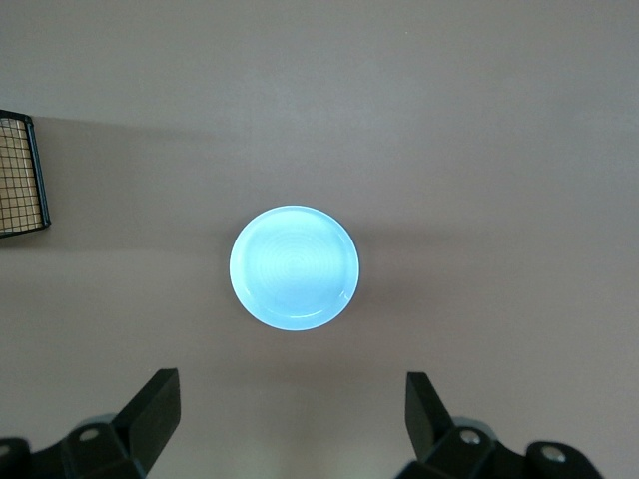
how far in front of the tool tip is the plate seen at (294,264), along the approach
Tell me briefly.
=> 41 cm along the approach axis.
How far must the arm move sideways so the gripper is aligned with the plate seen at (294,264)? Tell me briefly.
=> Maybe 3 cm left.
